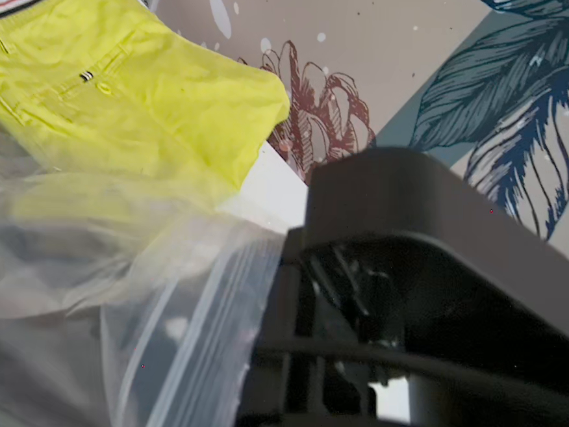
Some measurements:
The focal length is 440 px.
distance from camera to the surface at [404, 140] ... 0.601 m
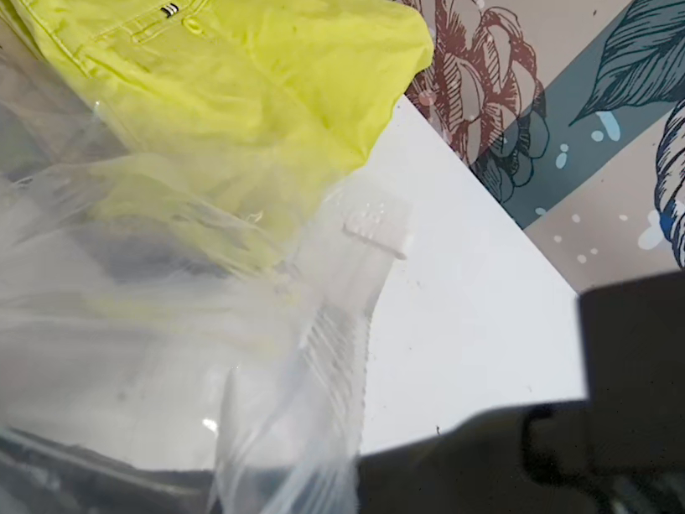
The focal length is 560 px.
distance from camera to the surface at [430, 23] ... 0.622 m
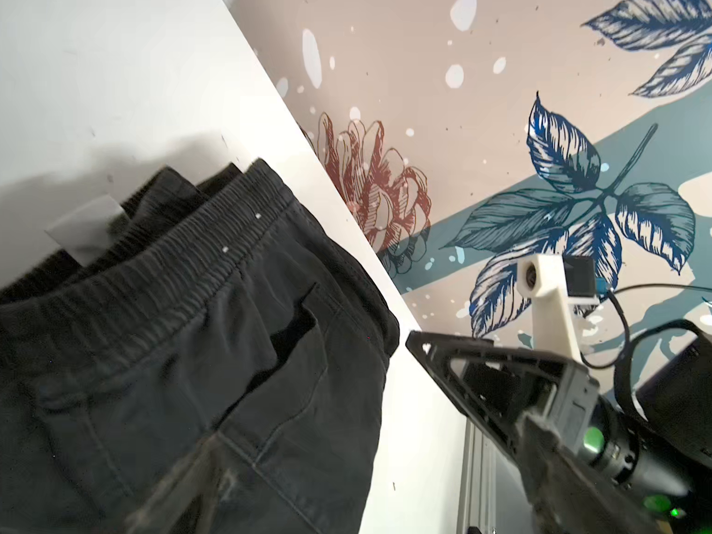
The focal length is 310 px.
distance from camera to the table at [49, 88] ... 0.217 m
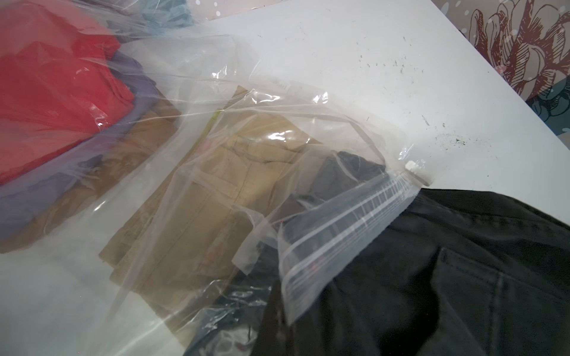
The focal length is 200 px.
distance from camera to the surface at [312, 292] ... 0.141 m
